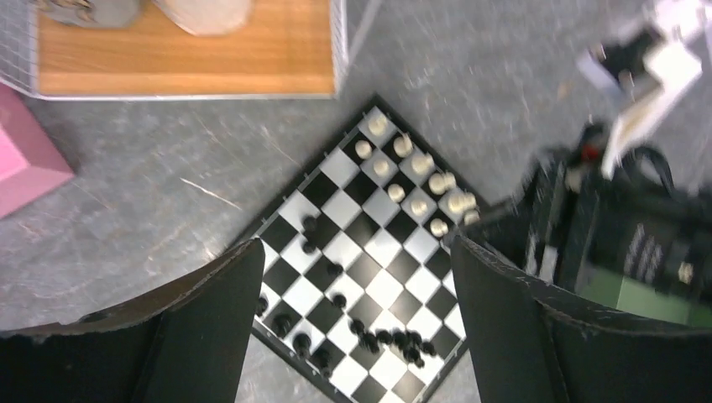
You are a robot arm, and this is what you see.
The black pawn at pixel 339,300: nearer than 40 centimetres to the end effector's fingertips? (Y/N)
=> Y
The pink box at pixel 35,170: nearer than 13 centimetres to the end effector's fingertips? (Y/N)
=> N
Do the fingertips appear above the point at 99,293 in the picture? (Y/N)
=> Y
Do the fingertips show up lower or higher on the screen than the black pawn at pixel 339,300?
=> higher
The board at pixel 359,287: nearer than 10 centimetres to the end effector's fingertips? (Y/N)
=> N
